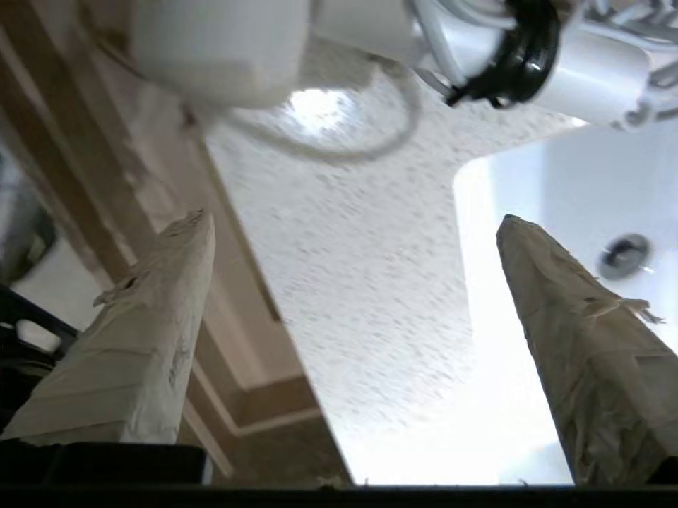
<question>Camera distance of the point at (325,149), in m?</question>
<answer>0.278 meters or so.</answer>
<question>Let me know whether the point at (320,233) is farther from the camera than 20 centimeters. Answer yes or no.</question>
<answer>Yes</answer>
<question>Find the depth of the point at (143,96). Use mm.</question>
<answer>The point at (143,96) sits about 777 millimeters away.</answer>
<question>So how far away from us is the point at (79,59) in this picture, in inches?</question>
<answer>About 29.1 inches from the camera.</answer>
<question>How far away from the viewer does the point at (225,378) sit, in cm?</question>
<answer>About 100.2 centimeters from the camera.</answer>
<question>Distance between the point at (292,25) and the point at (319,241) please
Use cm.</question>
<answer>Straight line: 14.1 centimeters.</answer>
